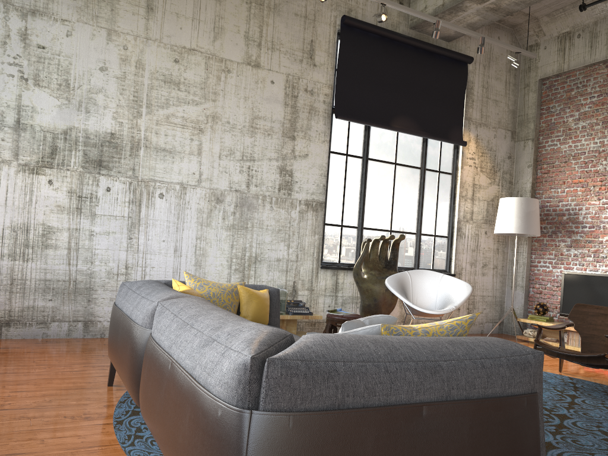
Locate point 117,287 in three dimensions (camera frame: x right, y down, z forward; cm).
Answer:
(-215, 49, 609)

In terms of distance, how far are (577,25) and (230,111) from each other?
18.9 feet

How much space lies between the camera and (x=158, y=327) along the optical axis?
2.55 metres

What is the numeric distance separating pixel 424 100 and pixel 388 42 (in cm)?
104

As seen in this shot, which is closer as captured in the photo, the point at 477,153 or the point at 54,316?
the point at 54,316

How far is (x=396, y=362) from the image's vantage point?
1.77 meters

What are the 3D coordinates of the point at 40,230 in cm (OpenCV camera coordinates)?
(-286, -16, 569)

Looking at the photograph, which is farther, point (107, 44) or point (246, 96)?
point (246, 96)

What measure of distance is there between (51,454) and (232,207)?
4.33 meters

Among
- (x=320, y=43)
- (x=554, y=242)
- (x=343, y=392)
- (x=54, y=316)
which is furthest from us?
(x=554, y=242)

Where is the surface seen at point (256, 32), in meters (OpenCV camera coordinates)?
(-0.62, -2.76, 6.84)

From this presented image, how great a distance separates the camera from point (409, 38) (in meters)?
7.85

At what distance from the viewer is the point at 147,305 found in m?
2.98

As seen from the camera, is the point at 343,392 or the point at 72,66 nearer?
the point at 343,392

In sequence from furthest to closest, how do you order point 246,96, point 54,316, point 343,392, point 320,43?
point 320,43, point 246,96, point 54,316, point 343,392

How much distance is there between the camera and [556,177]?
8550mm

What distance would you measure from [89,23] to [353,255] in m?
4.50

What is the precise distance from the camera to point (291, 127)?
711 centimetres

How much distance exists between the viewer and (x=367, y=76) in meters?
7.67

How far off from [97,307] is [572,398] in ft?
16.3

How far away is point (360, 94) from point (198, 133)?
2531mm

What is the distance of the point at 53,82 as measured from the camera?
573 cm

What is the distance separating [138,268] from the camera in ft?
20.3
